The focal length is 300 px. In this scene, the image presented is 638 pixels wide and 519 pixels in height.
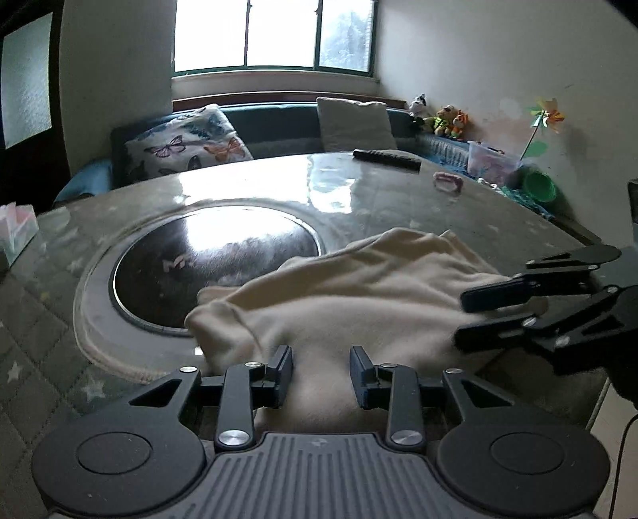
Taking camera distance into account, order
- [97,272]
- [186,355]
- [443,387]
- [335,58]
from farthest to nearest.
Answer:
[335,58] → [97,272] → [186,355] → [443,387]

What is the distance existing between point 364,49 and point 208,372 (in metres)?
3.46

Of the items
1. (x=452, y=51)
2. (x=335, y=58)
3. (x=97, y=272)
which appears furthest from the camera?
(x=335, y=58)

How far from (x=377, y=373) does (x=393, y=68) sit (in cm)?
322.7

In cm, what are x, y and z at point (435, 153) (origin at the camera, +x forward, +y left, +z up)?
(211.0, -91.7, 102.6)

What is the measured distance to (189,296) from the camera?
252mm

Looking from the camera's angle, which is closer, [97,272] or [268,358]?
[268,358]

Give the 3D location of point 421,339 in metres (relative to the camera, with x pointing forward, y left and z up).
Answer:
(0.184, -0.065, -0.038)

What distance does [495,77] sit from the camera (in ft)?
5.01

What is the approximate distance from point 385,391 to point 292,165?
0.56 m

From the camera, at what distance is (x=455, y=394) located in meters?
0.08

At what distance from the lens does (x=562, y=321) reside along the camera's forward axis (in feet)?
0.38

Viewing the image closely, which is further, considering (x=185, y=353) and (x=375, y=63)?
(x=375, y=63)

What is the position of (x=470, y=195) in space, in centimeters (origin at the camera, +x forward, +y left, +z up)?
(52.7, -30.1, 17.2)

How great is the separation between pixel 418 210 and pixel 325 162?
282 mm

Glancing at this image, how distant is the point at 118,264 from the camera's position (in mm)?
283

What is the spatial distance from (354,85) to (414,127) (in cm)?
90.8

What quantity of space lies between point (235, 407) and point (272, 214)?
33.6 cm

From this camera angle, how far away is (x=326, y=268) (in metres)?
0.25

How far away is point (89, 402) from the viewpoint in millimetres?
146

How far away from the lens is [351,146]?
1939 mm

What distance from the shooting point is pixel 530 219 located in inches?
18.44

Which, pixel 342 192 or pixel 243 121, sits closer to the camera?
pixel 342 192
